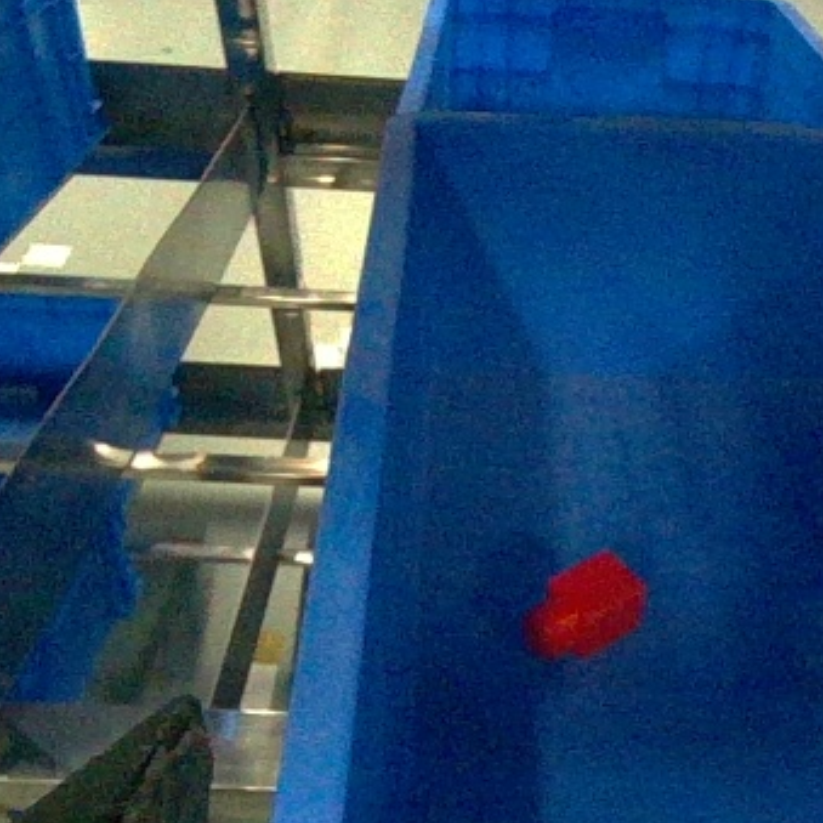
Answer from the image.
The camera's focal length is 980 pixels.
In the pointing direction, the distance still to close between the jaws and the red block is 304 millimetres.
